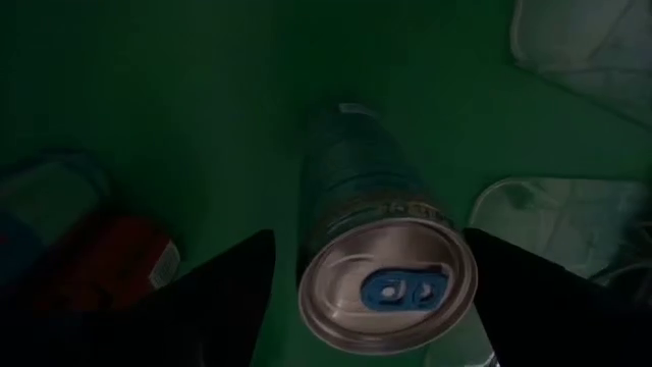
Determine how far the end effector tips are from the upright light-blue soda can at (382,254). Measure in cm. 2.2 cm from the fingertips.
